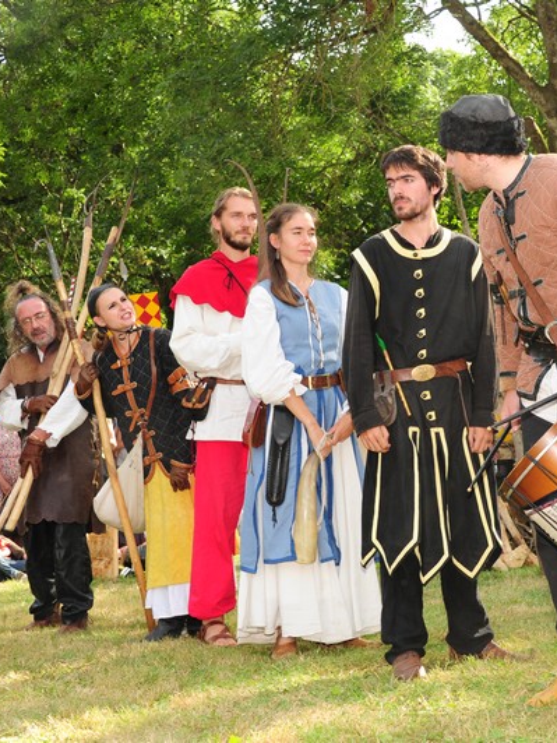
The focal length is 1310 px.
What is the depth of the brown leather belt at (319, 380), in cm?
558.2
